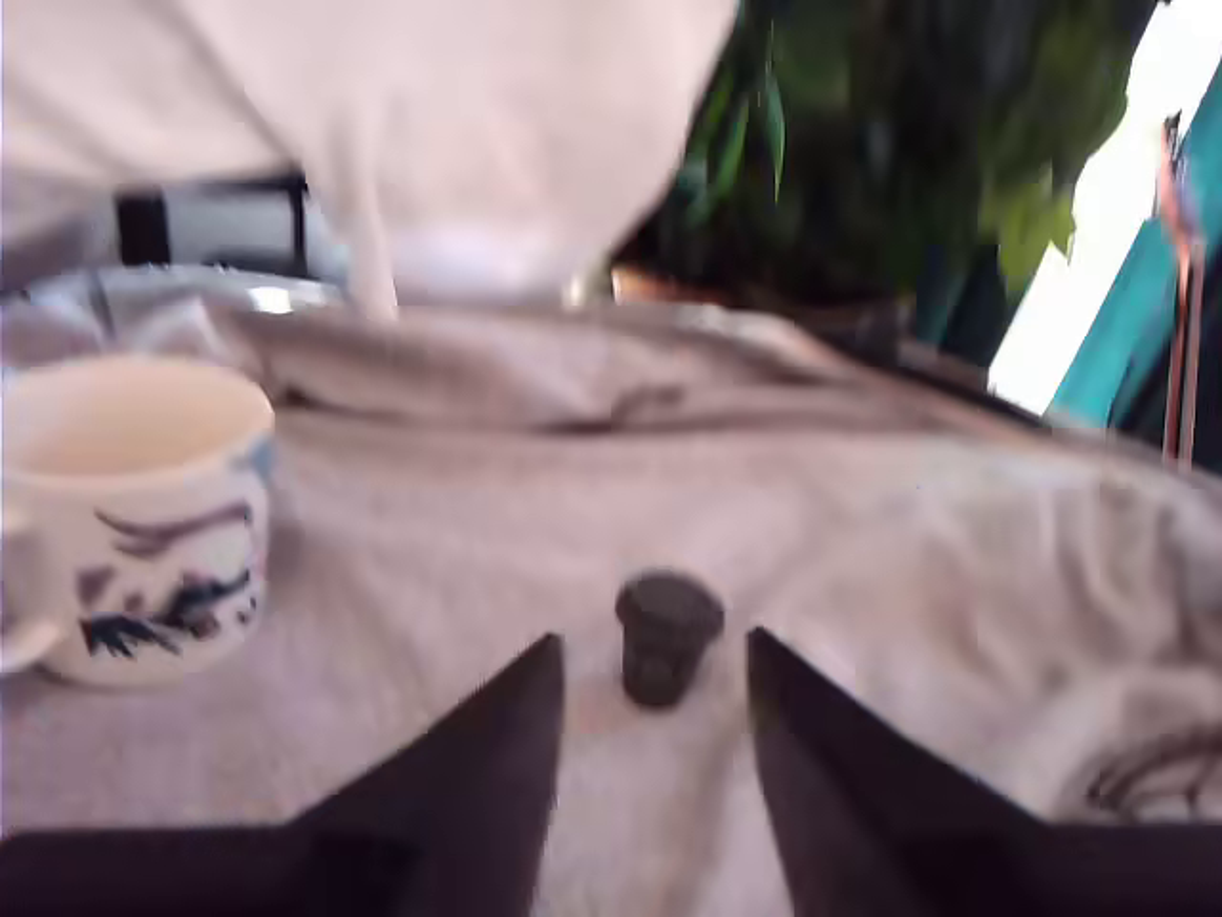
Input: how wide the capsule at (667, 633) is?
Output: Approx. 3.0cm
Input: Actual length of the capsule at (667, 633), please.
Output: Approx. 4.5cm
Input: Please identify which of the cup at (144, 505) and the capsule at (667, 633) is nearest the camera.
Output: The cup
